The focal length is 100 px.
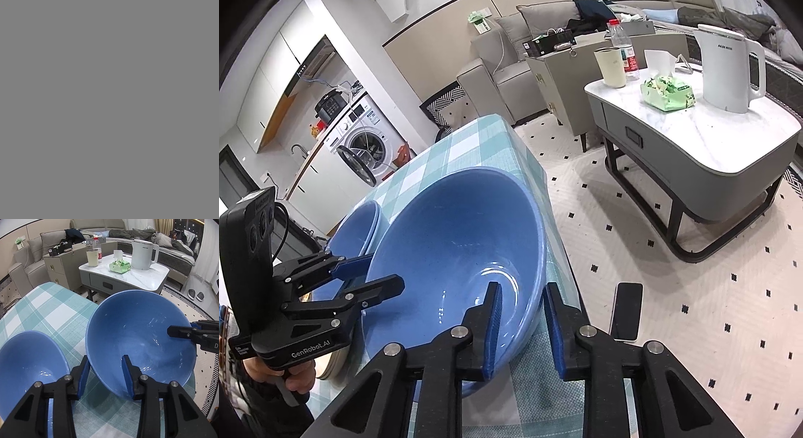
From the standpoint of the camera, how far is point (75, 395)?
6.1 centimetres

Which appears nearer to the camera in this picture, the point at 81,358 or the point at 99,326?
the point at 99,326

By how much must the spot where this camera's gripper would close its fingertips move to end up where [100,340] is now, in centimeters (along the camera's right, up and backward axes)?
(-0.9, 2.1, -1.7)

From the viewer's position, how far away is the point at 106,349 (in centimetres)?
15.3

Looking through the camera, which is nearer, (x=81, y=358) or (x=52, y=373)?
(x=52, y=373)

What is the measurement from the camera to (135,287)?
509 mm

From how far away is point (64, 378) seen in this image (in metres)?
0.074

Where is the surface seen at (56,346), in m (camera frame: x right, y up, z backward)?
(-0.066, -0.022, -0.117)

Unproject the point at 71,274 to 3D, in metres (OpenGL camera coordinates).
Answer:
(-0.319, 0.461, -0.744)

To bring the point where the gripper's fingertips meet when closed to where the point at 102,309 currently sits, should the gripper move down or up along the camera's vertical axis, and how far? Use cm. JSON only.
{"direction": "up", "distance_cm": 6.6}

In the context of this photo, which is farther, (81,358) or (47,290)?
(47,290)

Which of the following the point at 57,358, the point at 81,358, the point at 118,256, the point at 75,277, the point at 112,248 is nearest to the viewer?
the point at 57,358

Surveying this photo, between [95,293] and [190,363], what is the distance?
1010 mm

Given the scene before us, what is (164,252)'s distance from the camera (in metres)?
0.915

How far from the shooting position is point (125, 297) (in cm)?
16.8

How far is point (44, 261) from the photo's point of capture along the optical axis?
2.480 feet

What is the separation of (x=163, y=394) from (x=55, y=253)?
950 mm

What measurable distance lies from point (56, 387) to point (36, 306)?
0.348 meters

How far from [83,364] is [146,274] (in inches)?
27.43

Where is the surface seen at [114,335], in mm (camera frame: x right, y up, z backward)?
(8, -11, -175)

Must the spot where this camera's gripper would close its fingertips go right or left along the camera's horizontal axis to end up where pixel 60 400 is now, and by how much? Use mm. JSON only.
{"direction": "left", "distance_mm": 27}

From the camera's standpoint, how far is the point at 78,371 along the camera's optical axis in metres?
0.087

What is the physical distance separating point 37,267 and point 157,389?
57.46 inches

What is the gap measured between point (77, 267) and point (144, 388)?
93.0cm

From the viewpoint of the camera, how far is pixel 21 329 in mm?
242

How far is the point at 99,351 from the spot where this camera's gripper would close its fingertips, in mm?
13

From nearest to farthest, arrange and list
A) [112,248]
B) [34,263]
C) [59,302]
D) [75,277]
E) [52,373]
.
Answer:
[52,373] < [59,302] < [75,277] < [112,248] < [34,263]
